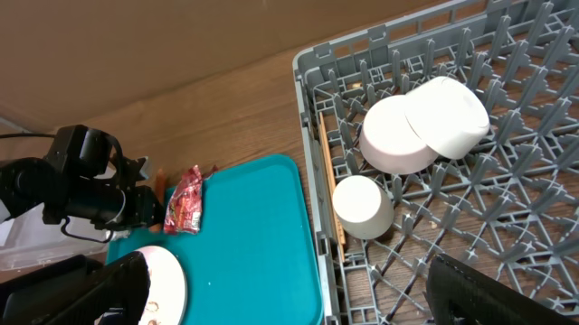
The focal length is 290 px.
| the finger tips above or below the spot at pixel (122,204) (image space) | below |
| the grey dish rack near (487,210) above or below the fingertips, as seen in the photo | above |
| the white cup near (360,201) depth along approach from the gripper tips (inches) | 9 |
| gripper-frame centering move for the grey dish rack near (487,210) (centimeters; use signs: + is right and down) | +26, +14 |
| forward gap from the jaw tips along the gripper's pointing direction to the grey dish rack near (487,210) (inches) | 10 |
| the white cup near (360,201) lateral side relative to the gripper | right |
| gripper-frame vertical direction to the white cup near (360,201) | down |
